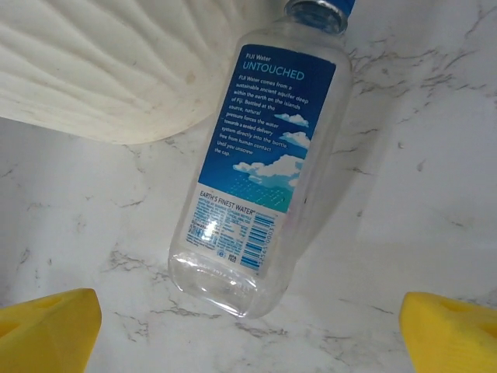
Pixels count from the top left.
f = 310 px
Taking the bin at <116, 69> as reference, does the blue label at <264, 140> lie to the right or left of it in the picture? Right
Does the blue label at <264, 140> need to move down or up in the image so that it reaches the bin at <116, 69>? Up
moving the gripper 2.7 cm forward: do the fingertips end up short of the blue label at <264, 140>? Yep
